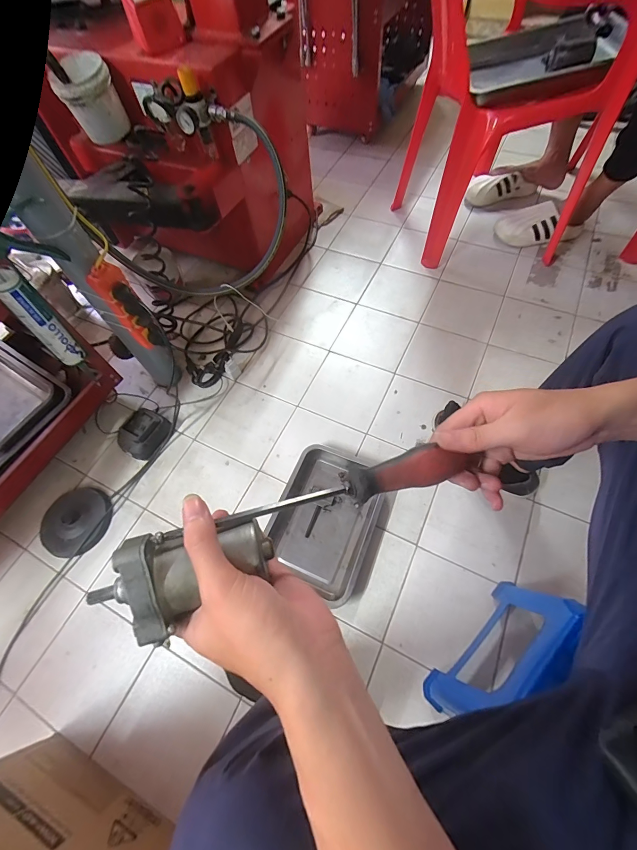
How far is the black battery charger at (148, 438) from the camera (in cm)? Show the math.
Edge pixels: (160, 414), (126, 453)
Physical size ~ 13.2 cm
Size in pixels = sqrt((160 - 126)**2 + (453 - 414)**2) = 52 px
Focal length ~ 340 px
Distance from the camera = focal length * physical size / size in pixels = 340 * 13.2 / 52 = 86.3 cm
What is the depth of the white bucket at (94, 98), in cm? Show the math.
Edge pixels: (63, 56), (125, 138)
Physical size ~ 23.2 cm
Size in pixels = sqrt((125 - 63)**2 + (138 - 56)**2) = 103 px
Distance from the camera = focal length * physical size / size in pixels = 340 * 23.2 / 103 = 76.6 cm
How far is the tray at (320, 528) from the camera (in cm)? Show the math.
Edge pixels: (356, 459), (300, 577)
Physical size ~ 29.5 cm
Size in pixels = sqrt((356 - 300)**2 + (577 - 459)**2) = 131 px
Distance from the camera = focal length * physical size / size in pixels = 340 * 29.5 / 131 = 76.6 cm
